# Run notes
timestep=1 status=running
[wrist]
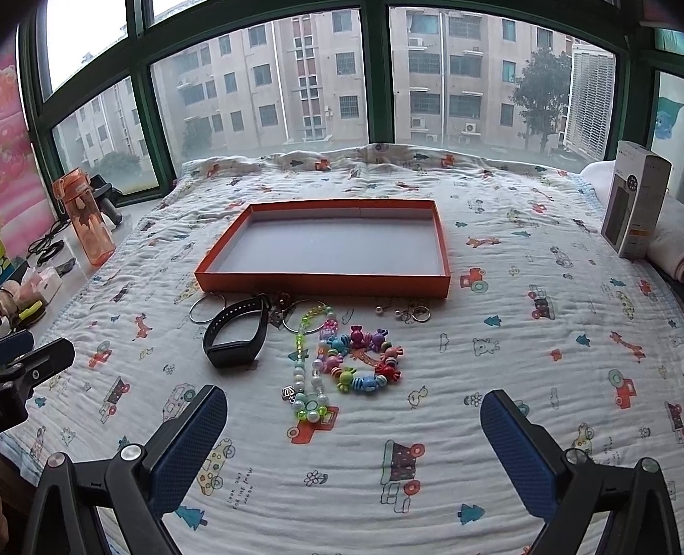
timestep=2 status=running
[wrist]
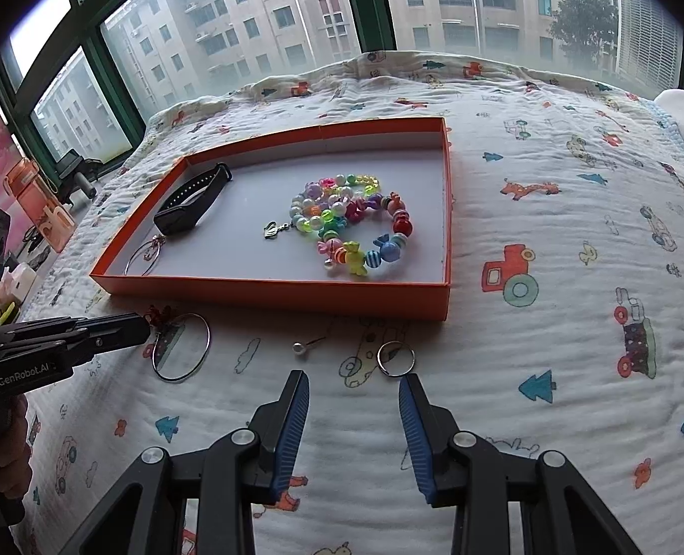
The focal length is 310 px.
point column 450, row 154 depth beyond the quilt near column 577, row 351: 13.0 cm
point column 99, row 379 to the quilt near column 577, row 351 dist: 31.2 cm
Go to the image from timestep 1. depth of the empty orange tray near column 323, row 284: 32.9 cm
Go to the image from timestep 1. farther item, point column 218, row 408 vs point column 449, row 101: point column 449, row 101
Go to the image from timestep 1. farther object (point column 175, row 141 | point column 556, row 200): point column 175, row 141
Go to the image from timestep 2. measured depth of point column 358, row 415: 12.7 cm
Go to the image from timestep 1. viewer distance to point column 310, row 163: 66.5 cm
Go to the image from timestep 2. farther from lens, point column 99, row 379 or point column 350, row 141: point column 350, row 141
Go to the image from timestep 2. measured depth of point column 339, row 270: 18.4 cm
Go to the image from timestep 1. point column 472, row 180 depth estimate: 55.6 cm
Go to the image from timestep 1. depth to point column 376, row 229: 44.4 cm
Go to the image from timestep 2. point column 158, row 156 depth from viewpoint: 46.6 cm
